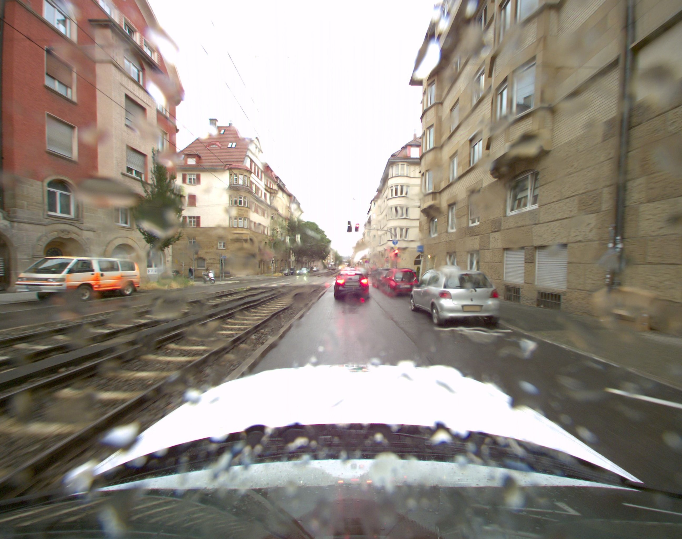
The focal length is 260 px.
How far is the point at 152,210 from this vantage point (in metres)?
15.9

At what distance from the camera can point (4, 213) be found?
39.3ft

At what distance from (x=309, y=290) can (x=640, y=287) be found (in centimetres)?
1636

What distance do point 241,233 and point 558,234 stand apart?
38.7 meters

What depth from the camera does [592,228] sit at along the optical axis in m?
7.09

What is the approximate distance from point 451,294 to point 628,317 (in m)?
3.91

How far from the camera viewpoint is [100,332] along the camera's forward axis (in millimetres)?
6455

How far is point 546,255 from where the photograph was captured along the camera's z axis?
8866 millimetres

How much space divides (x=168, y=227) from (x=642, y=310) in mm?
22344

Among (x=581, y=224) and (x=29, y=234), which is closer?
(x=581, y=224)

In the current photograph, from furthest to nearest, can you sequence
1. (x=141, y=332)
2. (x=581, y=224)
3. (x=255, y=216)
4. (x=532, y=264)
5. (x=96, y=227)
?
(x=255, y=216)
(x=96, y=227)
(x=532, y=264)
(x=581, y=224)
(x=141, y=332)

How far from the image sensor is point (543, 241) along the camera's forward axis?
882cm

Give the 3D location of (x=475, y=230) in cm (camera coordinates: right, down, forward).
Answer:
(690, -196, 1358)

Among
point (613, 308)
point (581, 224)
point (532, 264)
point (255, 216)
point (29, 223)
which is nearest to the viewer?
point (613, 308)

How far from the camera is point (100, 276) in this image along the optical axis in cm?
1186

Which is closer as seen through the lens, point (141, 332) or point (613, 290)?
point (141, 332)

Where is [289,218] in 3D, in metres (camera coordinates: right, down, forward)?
(-13.77, -12.01, 62.50)

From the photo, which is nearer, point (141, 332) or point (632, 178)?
point (141, 332)

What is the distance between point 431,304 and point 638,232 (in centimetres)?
497

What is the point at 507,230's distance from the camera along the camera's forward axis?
1091cm

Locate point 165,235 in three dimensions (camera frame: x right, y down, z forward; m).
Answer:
(-11.94, -2.14, 16.92)

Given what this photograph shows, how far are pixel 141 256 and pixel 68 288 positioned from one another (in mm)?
10669

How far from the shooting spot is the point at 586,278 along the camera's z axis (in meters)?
7.29
